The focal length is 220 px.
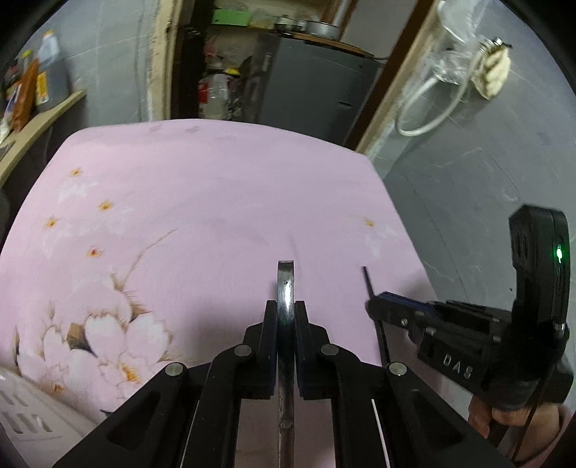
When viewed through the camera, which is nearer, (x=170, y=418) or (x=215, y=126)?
(x=170, y=418)

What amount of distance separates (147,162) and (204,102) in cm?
129.3

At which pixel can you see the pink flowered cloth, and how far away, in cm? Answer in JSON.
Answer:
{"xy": [202, 201], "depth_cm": 17.8}

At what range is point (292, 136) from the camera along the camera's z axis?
26.5 cm

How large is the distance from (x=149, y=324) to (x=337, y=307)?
0.449 feet

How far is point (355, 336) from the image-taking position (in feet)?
0.51

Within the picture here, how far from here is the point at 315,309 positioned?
0.523 feet

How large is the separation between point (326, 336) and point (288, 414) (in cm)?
5.0

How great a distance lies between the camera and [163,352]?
4.46 inches

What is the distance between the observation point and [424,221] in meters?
0.61

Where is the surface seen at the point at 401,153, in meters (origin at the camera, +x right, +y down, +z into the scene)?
(0.428, -0.362, 0.680)

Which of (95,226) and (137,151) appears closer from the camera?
(95,226)

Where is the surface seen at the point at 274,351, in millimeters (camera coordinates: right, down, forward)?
(-4, 40, 81)

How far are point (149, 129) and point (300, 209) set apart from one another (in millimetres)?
207

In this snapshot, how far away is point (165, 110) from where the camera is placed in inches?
18.40

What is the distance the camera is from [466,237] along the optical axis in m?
0.46

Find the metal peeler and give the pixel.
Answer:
(286,284)

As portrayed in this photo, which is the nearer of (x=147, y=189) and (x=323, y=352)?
(x=323, y=352)

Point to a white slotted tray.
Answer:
(21,413)

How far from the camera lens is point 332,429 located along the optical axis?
0.11 meters
